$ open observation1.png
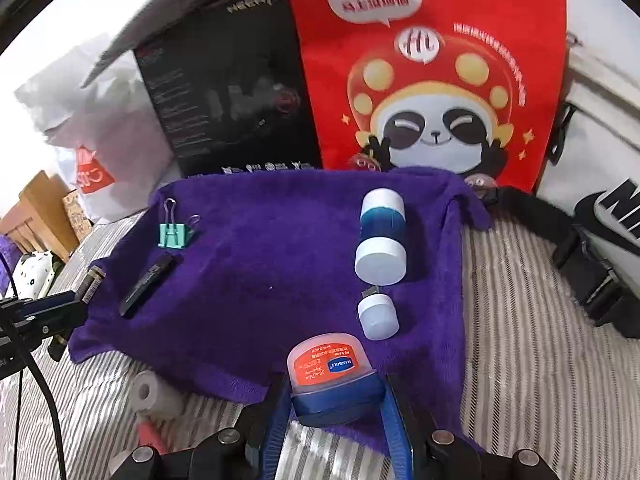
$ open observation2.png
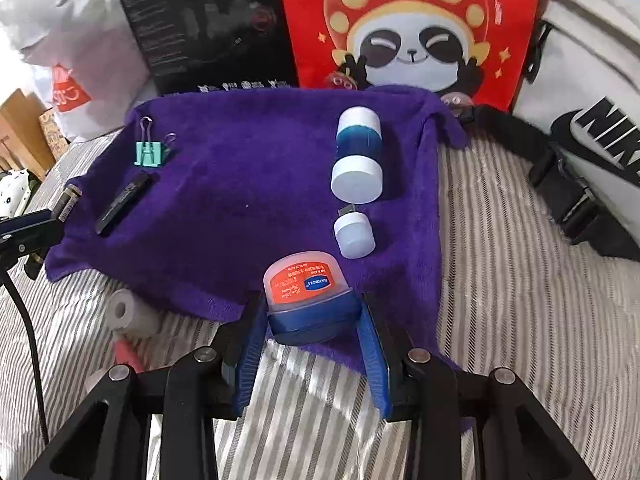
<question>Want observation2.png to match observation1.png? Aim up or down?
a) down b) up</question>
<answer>b</answer>
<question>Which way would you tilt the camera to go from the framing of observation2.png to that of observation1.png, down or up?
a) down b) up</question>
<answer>b</answer>
